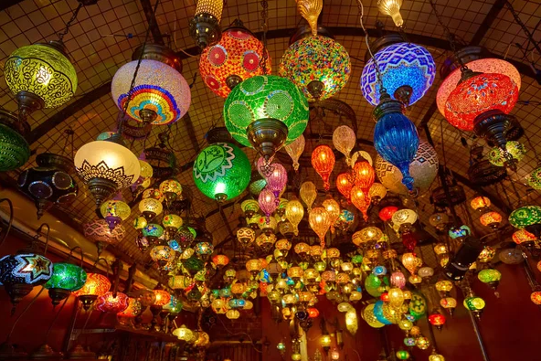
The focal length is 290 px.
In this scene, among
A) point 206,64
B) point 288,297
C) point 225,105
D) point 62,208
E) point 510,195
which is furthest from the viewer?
point 288,297

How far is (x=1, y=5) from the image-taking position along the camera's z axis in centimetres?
233

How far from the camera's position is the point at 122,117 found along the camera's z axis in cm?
171

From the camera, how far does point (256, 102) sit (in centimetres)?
140

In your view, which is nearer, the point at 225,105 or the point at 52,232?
the point at 225,105

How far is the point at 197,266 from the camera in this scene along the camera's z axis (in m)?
4.33

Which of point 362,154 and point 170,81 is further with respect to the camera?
point 362,154

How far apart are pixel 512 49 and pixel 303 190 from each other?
2834 mm

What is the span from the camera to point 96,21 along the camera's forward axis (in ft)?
9.36

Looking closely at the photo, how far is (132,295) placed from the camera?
431 centimetres

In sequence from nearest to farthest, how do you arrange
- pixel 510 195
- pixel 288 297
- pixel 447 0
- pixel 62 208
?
pixel 447 0 → pixel 62 208 → pixel 510 195 → pixel 288 297

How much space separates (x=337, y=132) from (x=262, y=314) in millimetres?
8275

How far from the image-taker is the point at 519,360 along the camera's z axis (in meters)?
5.31

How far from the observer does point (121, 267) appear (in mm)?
4905

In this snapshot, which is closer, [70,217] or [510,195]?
[70,217]

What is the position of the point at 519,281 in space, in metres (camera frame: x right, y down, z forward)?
(4.61, 1.88, 5.41)

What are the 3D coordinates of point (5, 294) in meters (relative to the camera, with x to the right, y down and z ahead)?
(-2.70, 1.17, 3.00)

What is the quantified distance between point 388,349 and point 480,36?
343 inches

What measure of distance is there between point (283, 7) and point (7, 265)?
3572 mm

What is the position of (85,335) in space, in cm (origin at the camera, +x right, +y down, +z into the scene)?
(-271, 228, 431)

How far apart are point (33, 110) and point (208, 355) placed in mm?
9111

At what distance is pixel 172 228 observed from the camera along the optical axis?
11.5 ft

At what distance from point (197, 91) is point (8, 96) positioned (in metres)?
2.07
